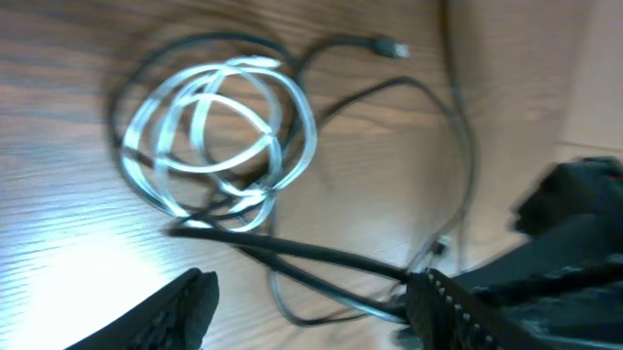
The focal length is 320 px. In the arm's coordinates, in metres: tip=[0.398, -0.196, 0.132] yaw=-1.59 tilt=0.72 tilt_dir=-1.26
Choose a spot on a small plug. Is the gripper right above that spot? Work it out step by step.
Small plug: at (390, 49)
Going straight down, the gripper lands at: (169, 185)
Gap right in the image ~ 0.199 m
Gap up in the image ~ 0.101 m
Image right, in the arm's axes = (cos(yaw), sin(yaw)) = (cos(-1.59), sin(-1.59)) = (-0.019, -1.000)
Image up, in the arm's axes = (-sin(yaw), cos(yaw)) = (1.000, -0.019)
Move = gap right * image right + gap up * image up = 0.199 * (-0.019, -1.000) + 0.101 * (1.000, -0.019) = (0.097, -0.201) m
Goal = tip + move = (0.398, -0.196) + (0.097, -0.201) = (0.495, -0.397) m
Length of the move = sqrt(0.097**2 + (-0.201)**2) = 0.223 m
Lined up (within 0.02 m)? 0.223 >= 0.02, so no
